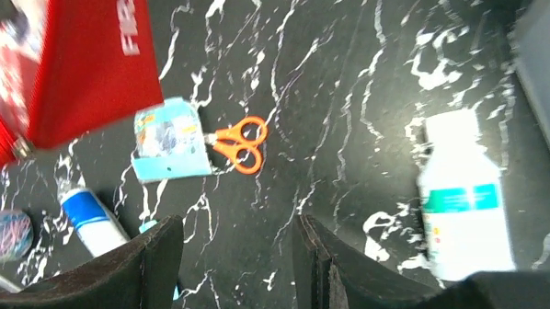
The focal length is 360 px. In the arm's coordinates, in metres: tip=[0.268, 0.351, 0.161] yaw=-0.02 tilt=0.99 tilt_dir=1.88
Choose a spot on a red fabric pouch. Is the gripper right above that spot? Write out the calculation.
Red fabric pouch: pixel (91, 74)
Where the gripper would land: (323, 207)
Error right in the image ≈ -0.074 m
Error up in the image ≈ 0.069 m
Image right, in the arm's axes = (cos(yaw), sin(yaw)) = (cos(-0.02), sin(-0.02)) = (1.000, -0.020)
Image up, in the arm's axes = (-sin(yaw), cos(yaw)) = (0.020, 1.000)
Move = error right · image right + error up · image up = -0.074 · (1.000, -0.020) + 0.069 · (0.020, 1.000) = (-0.073, 0.070) m
New position = tip + move = (0.268, 0.351) + (-0.073, 0.070) = (0.195, 0.421) m
Length of the move = √((-0.073)² + 0.070²) = 0.101 m
Lined up (within 0.02 m)? 0.101 ≥ 0.02, so no
